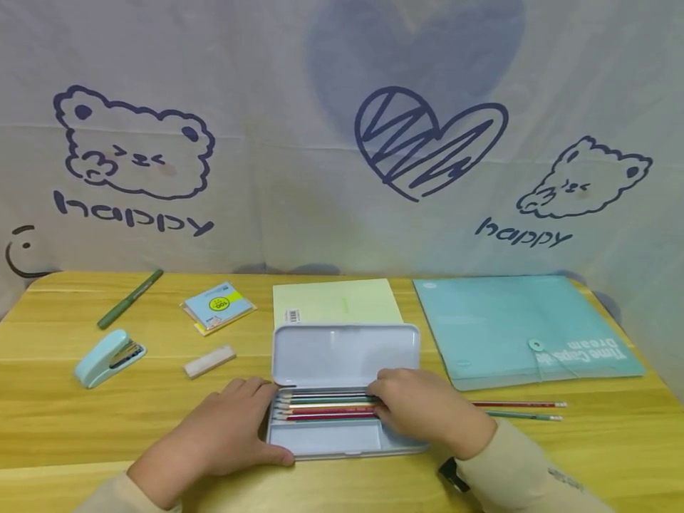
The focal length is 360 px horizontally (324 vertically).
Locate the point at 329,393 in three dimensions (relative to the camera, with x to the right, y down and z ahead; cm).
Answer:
(-1.7, 20.4, 48.1)

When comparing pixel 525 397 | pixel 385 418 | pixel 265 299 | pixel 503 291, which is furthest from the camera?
pixel 503 291

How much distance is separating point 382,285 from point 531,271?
314 mm

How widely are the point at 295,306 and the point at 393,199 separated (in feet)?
0.820

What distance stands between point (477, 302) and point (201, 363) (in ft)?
1.521

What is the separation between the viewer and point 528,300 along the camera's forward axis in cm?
65.6

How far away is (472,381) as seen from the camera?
20.33 inches

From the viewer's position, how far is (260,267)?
0.649 meters

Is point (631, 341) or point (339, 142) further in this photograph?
point (631, 341)

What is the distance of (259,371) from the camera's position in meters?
0.497

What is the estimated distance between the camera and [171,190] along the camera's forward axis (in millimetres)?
506

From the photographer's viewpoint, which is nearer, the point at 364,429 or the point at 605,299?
the point at 364,429

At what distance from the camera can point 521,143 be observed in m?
0.455

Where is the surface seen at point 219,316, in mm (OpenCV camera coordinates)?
(-190, 103, 563)

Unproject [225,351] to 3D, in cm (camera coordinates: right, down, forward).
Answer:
(-16.4, 14.8, 51.2)

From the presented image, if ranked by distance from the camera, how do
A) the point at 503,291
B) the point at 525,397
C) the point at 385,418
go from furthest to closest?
the point at 503,291, the point at 525,397, the point at 385,418

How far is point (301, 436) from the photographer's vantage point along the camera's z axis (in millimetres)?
439

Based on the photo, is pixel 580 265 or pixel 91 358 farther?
pixel 580 265

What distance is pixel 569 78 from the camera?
0.396 metres

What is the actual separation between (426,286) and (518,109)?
0.359 metres

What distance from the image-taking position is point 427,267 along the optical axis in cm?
66.3

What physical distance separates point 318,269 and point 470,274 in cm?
29.7

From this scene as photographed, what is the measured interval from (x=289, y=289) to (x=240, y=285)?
3.34 inches
